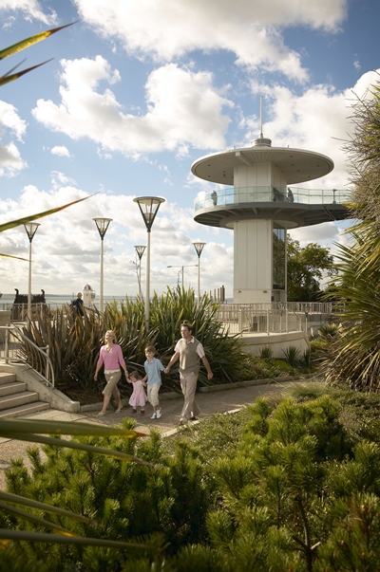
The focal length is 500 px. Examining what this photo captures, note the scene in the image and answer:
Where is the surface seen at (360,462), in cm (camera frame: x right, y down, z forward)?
(97, 101, 287)

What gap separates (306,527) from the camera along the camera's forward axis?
2.98m

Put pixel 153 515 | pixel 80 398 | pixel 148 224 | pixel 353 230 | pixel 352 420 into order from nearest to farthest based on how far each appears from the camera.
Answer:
pixel 153 515 < pixel 352 420 < pixel 353 230 < pixel 80 398 < pixel 148 224

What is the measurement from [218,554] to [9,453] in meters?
6.69

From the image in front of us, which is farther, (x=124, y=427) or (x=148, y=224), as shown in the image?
(x=148, y=224)

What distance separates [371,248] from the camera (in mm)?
8797

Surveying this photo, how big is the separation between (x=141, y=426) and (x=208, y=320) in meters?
5.97

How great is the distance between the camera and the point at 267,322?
67.7 ft

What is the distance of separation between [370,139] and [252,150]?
26.5m

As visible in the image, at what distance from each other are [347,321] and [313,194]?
85.9 ft

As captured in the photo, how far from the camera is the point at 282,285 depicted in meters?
37.7

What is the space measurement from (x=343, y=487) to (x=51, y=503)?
1.72 m

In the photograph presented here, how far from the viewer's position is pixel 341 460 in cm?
411

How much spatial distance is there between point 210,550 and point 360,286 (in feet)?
27.8

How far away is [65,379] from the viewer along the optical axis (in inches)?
468

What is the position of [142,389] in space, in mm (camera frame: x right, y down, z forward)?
(-1031, 2225, 10844)

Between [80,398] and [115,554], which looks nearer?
[115,554]

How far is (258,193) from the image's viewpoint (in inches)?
1330

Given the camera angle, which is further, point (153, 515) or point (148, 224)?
point (148, 224)

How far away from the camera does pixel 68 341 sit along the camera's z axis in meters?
12.4

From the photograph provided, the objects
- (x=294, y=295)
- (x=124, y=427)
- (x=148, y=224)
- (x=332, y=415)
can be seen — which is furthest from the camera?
(x=294, y=295)

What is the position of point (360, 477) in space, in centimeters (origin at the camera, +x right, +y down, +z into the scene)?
(93, 104, 274)

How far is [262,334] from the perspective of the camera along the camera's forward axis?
20.6m
